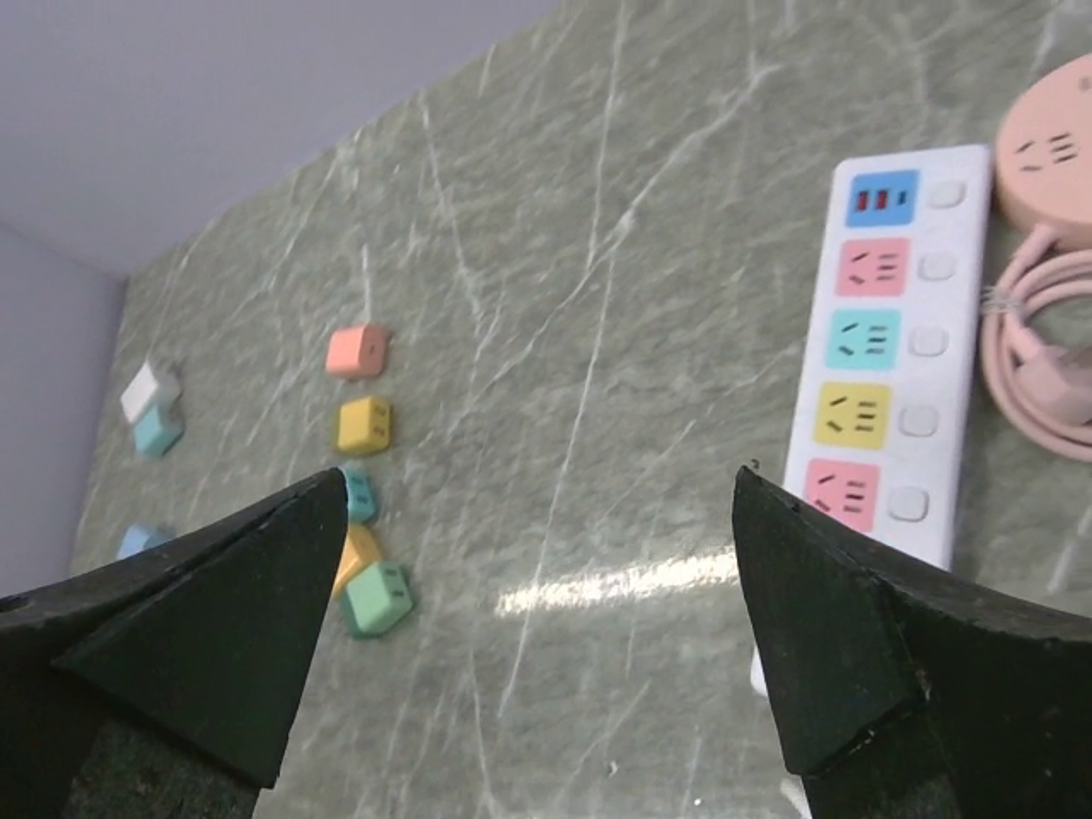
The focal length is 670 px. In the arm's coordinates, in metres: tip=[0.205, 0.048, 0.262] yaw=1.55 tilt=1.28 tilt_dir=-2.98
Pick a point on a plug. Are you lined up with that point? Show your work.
Plug: at (1055, 376)
Where the gripper would land if lowered straight down: (809, 586)
Error right in the picture ≈ 0.125 m
Error up in the picture ≈ 0.083 m
Picture right, in the arm's axes = (cos(yaw), sin(yaw)) = (cos(1.55), sin(1.55)) = (0.021, 1.000)
Picture up, in the arm's axes = (-sin(yaw), cos(yaw)) = (-1.000, 0.021)
Move = error right × picture right + error up × picture up = 0.125 × (0.021, 1.000) + 0.083 × (-1.000, 0.021) = (-0.080, 0.127) m
Target = tip + move = (0.205, 0.048) + (-0.080, 0.127) = (0.125, 0.175) m
Distance to move = √((-0.080)² + 0.127²) = 0.150 m
Lined up (within 0.02 m)? 0.150 ≥ 0.02, so no
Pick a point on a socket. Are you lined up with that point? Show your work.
Socket: at (862, 342)
Where the gripper would land if lowered straight down: (809, 586)
Error right in the picture ≈ 0.049 m
Error up in the picture ≈ 0.119 m
Picture right, in the arm's axes = (cos(yaw), sin(yaw)) = (cos(1.55), sin(1.55)) = (0.021, 1.000)
Picture up, in the arm's axes = (-sin(yaw), cos(yaw)) = (-1.000, 0.021)
Move = error right × picture right + error up × picture up = 0.049 × (0.021, 1.000) + 0.119 × (-1.000, 0.021) = (-0.118, 0.051) m
Target = tip + move = (0.205, 0.048) + (-0.118, 0.051) = (0.087, 0.099) m
Distance to move = √((-0.118)² + 0.051²) = 0.129 m
Lined up (within 0.02 m)? 0.129 ≥ 0.02, so no
